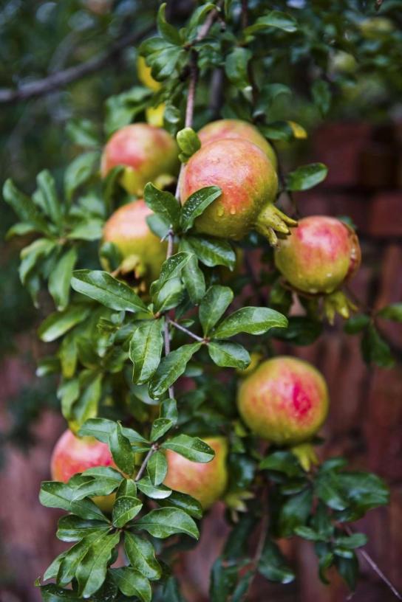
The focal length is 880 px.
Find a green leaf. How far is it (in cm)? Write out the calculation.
Position in the image: (107, 291)
Opposite edges: (72, 274), (149, 312)
Apparent size = sqrt((149 - 72)^2 + (312 - 274)^2) = 86 px
Actual size: about 6.1 cm
Distance from the camera = focal length * actual size / apparent size = 880 * 6.1 / 86 = 62.4 cm
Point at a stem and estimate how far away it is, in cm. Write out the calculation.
Position in the image: (185, 330)
Opposite edges: (166, 318), (203, 341)
Apparent size = sqrt((203 - 166)^2 + (341 - 318)^2) = 44 px
Actual size: about 3.1 cm
Distance from the camera = focal length * actual size / apparent size = 880 * 3.1 / 44 = 62.0 cm
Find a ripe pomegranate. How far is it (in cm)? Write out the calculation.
Position in the image: (236, 188)
Opposite edges: (202, 147), (276, 241)
Apparent size = sqrt((276 - 202)^2 + (241 - 147)^2) = 120 px
Actual size: about 8.4 cm
Distance from the camera = focal length * actual size / apparent size = 880 * 8.4 / 120 = 61.6 cm
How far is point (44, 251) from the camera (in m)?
0.780
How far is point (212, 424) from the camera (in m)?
0.727
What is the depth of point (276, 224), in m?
0.628
